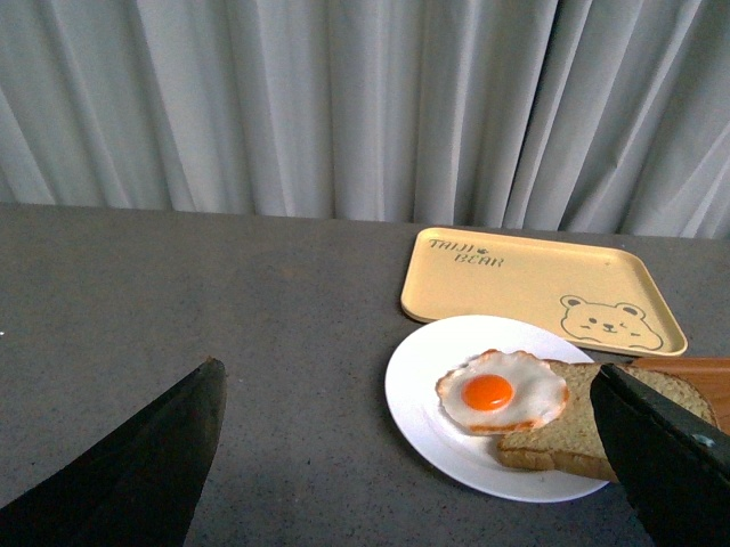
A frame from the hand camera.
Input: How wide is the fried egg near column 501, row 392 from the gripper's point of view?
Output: approx. 10.5 cm
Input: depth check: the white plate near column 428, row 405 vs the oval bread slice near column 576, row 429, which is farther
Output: the white plate
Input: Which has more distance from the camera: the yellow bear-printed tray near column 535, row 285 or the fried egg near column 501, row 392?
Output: the yellow bear-printed tray
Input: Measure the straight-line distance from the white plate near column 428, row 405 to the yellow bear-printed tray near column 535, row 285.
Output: approx. 26.4 cm
